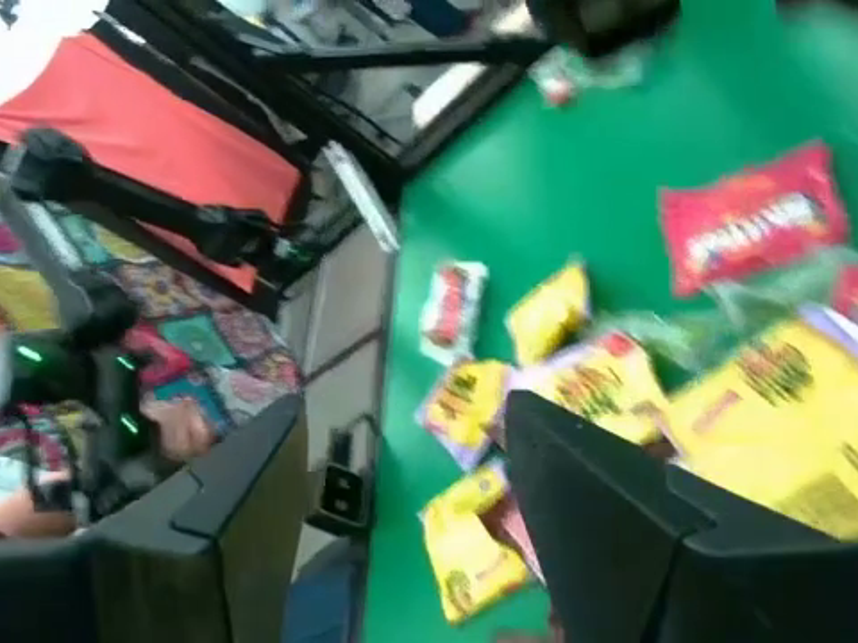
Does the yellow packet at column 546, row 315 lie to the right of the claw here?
yes
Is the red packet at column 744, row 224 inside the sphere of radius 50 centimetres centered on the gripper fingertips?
yes
